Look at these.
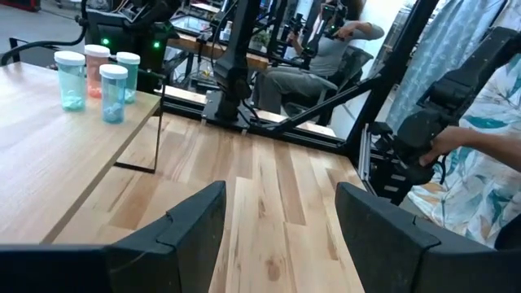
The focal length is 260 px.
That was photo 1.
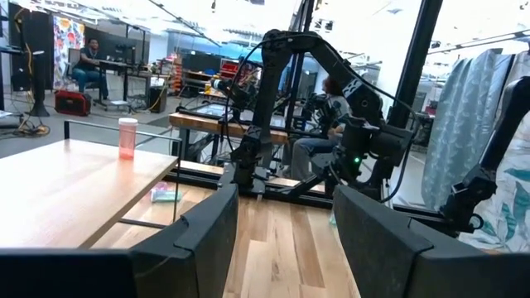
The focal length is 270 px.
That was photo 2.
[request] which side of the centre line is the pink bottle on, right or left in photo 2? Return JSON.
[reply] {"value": "left"}
